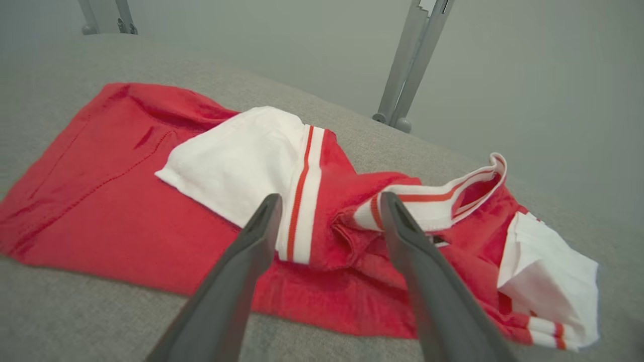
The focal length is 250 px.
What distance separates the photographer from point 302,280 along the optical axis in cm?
14.7

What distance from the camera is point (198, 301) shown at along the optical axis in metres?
0.061

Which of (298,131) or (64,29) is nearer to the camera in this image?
(298,131)

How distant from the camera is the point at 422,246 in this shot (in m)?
0.076

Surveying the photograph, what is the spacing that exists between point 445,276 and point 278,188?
11.1cm

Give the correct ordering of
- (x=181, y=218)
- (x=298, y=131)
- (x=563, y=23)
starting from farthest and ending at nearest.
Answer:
(x=563, y=23) > (x=298, y=131) > (x=181, y=218)

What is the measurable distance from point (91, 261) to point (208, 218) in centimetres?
6.5

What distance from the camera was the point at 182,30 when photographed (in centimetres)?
78.3

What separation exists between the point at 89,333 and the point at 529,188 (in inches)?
15.70

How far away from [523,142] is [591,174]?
14.7 centimetres

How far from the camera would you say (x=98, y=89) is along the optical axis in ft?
0.882

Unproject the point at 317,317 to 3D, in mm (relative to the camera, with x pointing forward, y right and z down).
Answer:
(135, -2, 76)

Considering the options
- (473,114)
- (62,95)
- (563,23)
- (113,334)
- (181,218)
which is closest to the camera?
(113,334)

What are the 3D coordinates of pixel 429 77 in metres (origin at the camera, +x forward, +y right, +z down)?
(0.539, 0.238, -0.223)

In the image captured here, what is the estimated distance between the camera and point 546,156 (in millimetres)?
511

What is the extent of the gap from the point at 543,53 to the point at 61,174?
0.679 m

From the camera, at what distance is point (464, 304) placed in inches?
2.38

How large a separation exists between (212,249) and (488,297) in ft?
0.561

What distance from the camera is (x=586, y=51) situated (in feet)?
1.304

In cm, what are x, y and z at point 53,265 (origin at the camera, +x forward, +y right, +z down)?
(13.3, -15.2, 4.9)

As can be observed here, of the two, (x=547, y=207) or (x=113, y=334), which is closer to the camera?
(x=113, y=334)

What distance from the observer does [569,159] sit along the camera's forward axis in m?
0.492

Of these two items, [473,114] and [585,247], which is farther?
[473,114]
